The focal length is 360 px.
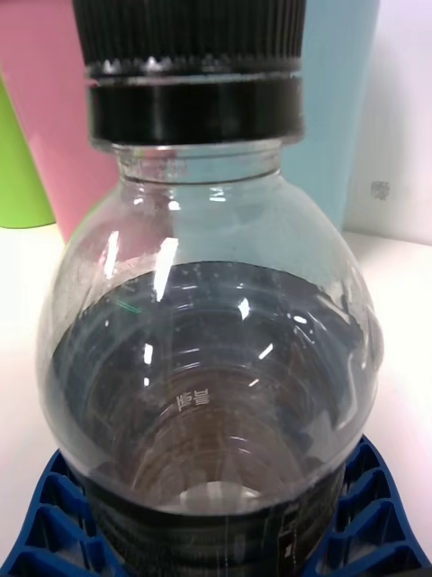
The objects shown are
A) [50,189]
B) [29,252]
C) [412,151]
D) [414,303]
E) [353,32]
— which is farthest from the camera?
[29,252]

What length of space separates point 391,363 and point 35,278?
33.4 cm

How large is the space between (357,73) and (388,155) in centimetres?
14.1

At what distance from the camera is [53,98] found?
297 millimetres

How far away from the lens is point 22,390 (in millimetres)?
241

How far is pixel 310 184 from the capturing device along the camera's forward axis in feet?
0.789

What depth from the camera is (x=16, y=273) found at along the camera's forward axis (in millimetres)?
375

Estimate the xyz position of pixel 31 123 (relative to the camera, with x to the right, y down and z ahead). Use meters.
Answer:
(-0.164, -0.153, 0.319)

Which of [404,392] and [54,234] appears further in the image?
[54,234]

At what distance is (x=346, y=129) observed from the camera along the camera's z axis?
0.762ft

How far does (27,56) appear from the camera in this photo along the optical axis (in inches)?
11.05

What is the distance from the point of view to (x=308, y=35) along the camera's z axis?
18.7 cm

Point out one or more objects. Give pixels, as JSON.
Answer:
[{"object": "bottle", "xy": [216, 361]}]

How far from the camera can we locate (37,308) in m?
0.320

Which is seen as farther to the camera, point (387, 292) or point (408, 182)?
point (408, 182)

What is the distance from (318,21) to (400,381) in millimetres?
213

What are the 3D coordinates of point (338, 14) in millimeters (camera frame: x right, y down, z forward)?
(68, -148, 188)

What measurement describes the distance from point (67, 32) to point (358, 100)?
0.224 meters
